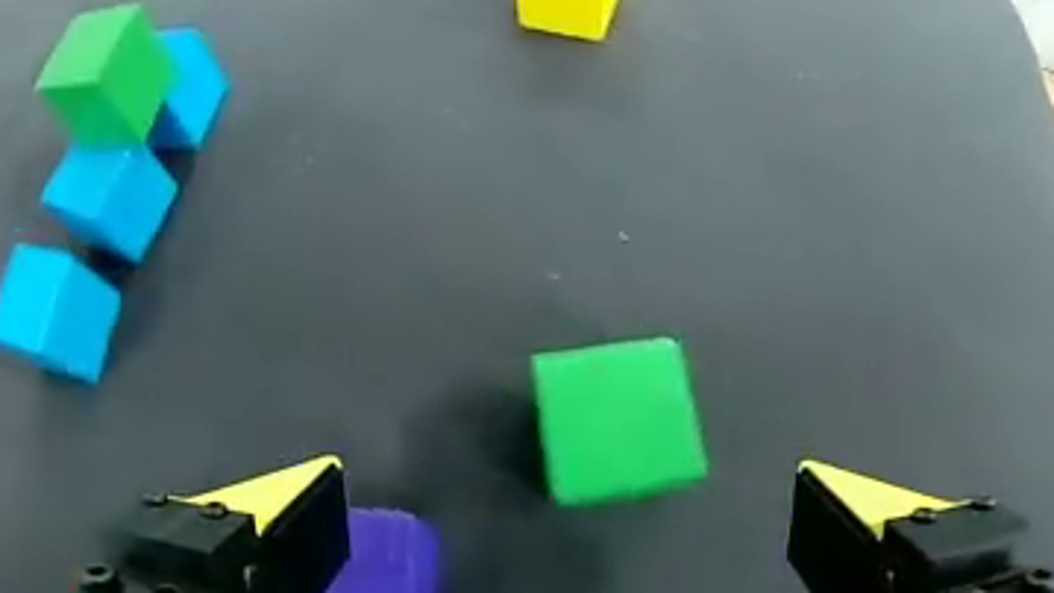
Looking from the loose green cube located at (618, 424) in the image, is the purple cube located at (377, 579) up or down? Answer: Down
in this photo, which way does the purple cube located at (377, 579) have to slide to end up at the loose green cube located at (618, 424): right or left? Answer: Right
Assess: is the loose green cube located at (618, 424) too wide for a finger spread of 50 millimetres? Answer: No
